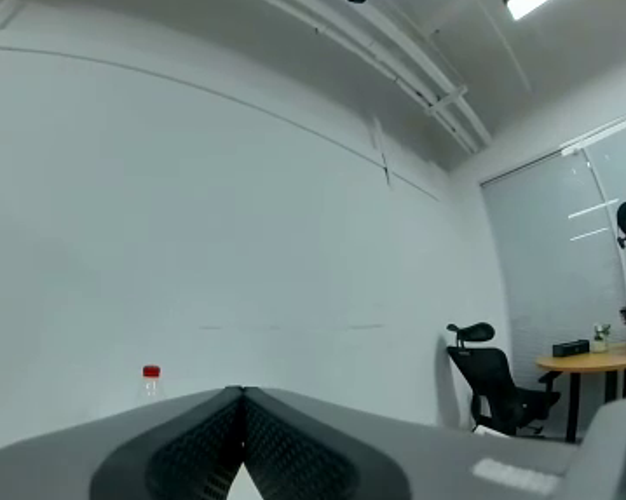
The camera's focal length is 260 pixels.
the plain white wall seen at (114, 209) distance from the surface at (351, 227) (centimetres) = 111
the surface at (353, 216) ↔ the surface at (210, 225) distance (centimetres) = 81
depth at the plain white wall seen at (114, 209) (centimetres) = 67
the surface at (379, 370) depth from viewpoint (centimetres) = 130
the surface at (351, 227) compared to the surface at (210, 225), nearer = surface at (210, 225)
the surface at (333, 269) distance to camera (centimetres) = 125
depth reading for the surface at (258, 225) (centimetres) = 103
